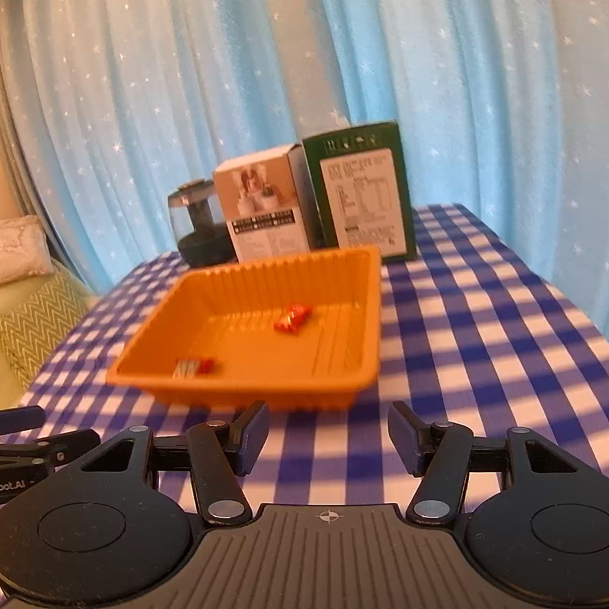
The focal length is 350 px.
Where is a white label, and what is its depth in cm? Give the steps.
Pixel: (361, 182)
Edge pixels: (331, 211), (399, 199)
Apparent size = √((399 − 331)² + (211 − 199)²) = 69 px
Physical size ≈ 9.5 cm
Distance = focal length × physical size / apparent size = 350 × 9.5 / 69 = 48.2 cm
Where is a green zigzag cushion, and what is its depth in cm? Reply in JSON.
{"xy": [31, 330], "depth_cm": 94.8}
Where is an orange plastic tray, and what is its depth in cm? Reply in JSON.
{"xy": [221, 314], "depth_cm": 47.2}
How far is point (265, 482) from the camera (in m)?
0.261
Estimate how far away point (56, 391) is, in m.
0.418
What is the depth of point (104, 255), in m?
1.212
